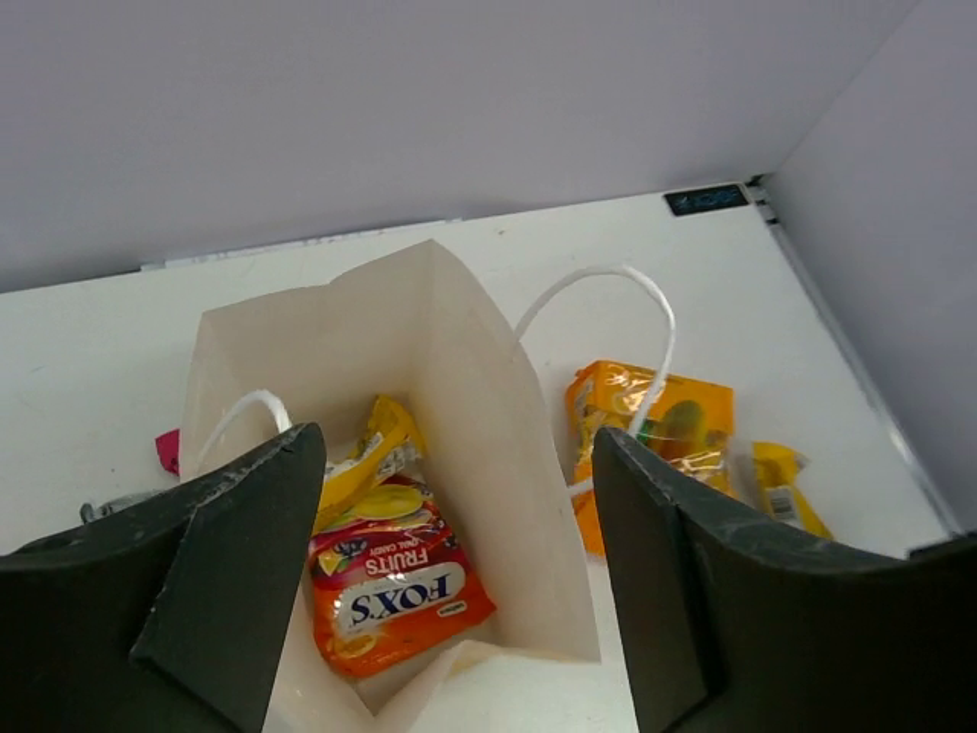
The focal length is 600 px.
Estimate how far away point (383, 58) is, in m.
0.449
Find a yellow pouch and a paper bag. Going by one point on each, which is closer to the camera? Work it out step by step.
Yellow pouch: at (391, 443), depth ≈ 45.7 cm
Paper bag: at (405, 327), depth ≈ 34.9 cm
Depths: 34.9 < 45.7
Closer: paper bag
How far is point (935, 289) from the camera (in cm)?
58.7
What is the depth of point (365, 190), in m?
0.570
